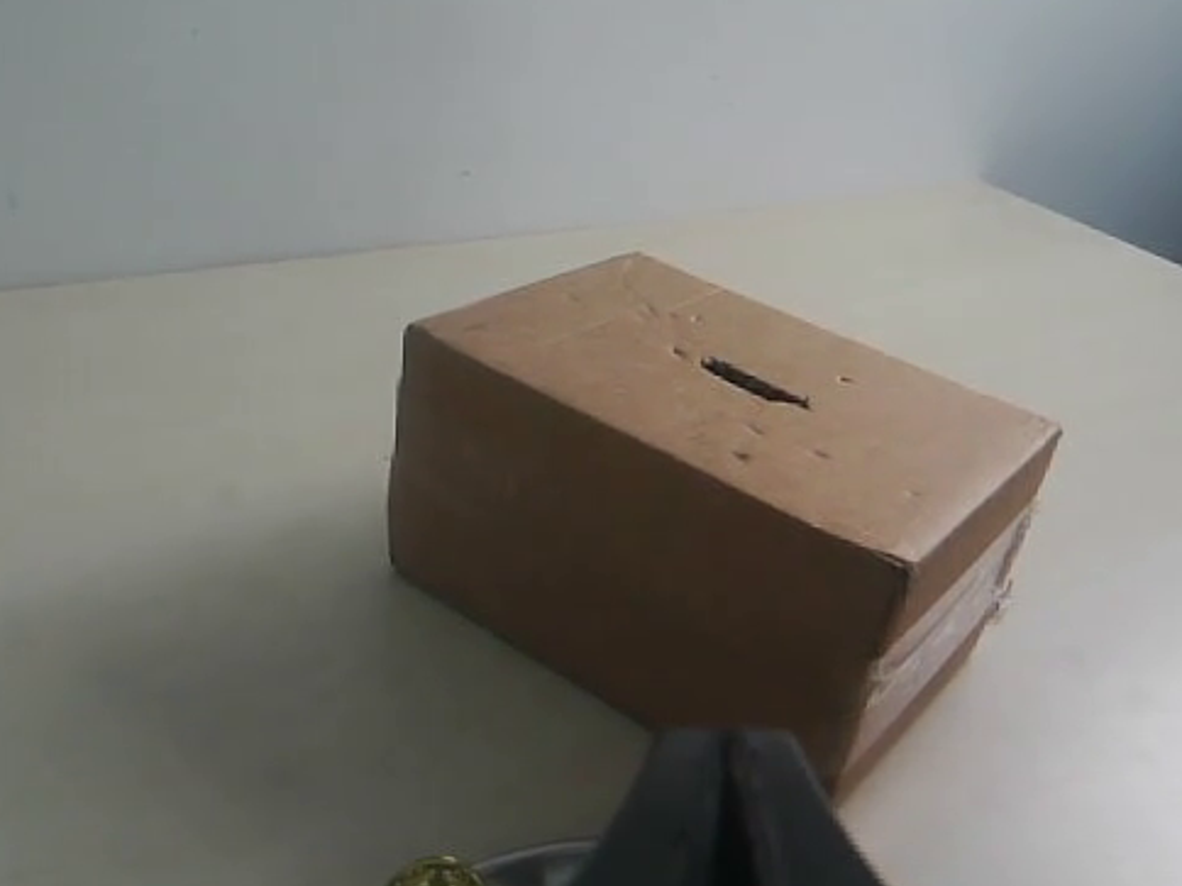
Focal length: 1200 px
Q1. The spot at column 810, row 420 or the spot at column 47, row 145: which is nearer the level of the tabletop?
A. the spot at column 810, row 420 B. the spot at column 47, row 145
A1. B.

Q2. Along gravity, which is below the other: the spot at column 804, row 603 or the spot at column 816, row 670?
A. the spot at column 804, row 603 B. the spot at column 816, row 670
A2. B.

